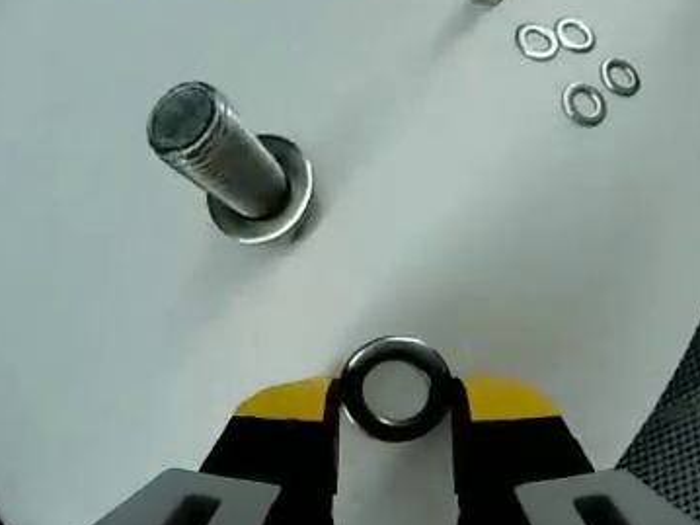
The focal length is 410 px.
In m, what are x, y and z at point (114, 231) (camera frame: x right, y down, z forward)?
(-0.097, -0.009, 0.149)

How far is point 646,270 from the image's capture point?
125mm

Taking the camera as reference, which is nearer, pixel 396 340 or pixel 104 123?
pixel 396 340

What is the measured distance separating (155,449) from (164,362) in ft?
0.124

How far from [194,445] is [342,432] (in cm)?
5.7

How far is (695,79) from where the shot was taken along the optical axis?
0.129m

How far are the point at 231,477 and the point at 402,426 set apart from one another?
0.237 ft

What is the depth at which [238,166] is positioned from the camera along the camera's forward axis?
0.095 metres

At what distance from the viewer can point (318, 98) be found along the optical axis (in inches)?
5.71

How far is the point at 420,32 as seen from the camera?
144 mm

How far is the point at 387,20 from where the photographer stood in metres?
0.146

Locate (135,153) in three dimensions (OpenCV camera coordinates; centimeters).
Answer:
(-9.1, -4.2, 15.1)

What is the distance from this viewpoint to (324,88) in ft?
0.477

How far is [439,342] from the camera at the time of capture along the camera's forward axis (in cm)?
13.1

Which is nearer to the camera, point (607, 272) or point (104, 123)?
point (607, 272)

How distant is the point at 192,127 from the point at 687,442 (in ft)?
0.668

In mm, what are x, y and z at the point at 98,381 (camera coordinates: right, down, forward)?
(-104, 53, 143)

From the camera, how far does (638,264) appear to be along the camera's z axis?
0.412 feet

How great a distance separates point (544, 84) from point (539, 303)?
3.31 inches

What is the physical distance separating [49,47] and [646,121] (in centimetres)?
31.0
